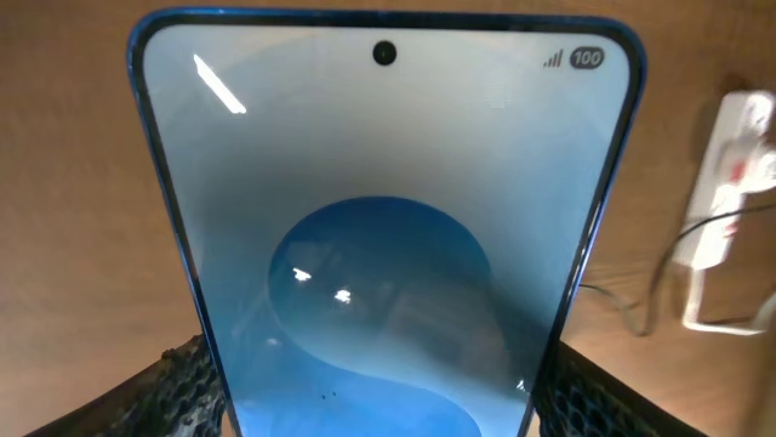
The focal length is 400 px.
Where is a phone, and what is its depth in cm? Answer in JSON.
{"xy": [386, 145], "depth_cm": 6.6}
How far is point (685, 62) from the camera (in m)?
0.41
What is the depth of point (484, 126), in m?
0.06
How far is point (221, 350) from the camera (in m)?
0.09
